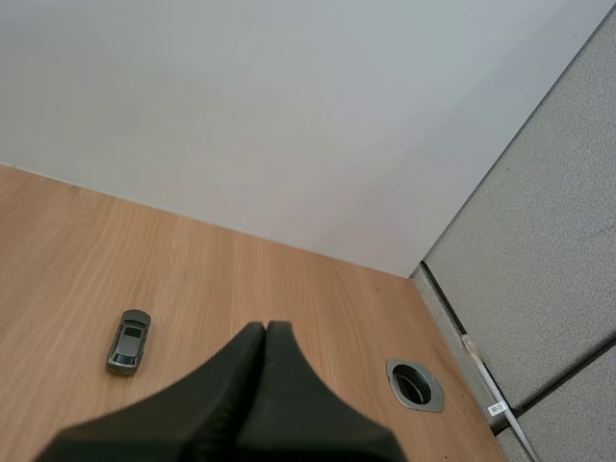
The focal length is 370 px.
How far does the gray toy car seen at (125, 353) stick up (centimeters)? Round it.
2
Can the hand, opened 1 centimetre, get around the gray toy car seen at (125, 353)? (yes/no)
no
